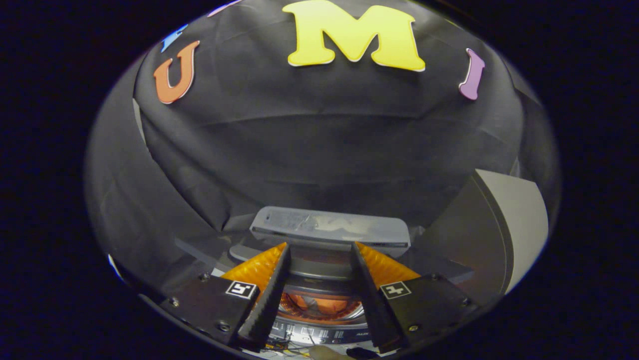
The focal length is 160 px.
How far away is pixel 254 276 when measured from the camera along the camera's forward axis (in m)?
0.086

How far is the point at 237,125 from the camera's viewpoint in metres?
0.443

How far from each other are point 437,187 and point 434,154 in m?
0.265

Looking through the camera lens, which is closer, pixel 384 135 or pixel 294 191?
pixel 384 135

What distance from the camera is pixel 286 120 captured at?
0.434 metres

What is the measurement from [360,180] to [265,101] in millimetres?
486

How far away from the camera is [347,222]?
0.316 metres

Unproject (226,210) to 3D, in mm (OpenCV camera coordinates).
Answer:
(-616, 207, 870)

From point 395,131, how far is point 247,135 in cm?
48.1

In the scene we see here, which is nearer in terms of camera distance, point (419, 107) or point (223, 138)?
point (419, 107)

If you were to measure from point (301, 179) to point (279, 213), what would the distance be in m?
0.328

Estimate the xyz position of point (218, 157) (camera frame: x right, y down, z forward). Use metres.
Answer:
(-0.431, -0.117, 0.550)

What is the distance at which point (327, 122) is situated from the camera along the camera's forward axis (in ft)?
1.446

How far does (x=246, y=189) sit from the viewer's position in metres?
0.719

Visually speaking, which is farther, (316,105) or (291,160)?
(291,160)

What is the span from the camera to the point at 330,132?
0.467 metres

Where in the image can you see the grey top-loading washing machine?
(320,305)

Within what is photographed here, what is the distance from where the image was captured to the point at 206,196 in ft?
2.409
